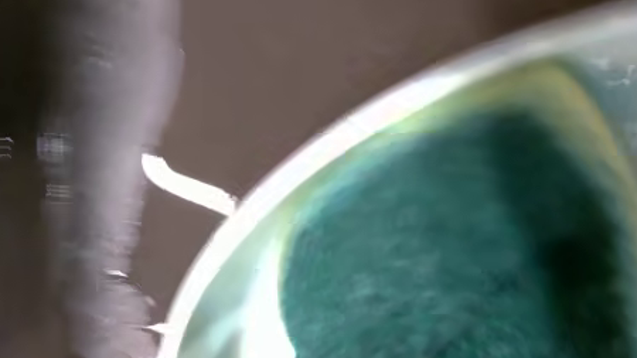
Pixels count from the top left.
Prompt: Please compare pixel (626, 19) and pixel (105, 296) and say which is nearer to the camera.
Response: pixel (626, 19)

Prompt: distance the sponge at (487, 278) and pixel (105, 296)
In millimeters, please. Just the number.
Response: 88

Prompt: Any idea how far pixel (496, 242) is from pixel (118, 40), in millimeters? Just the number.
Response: 70

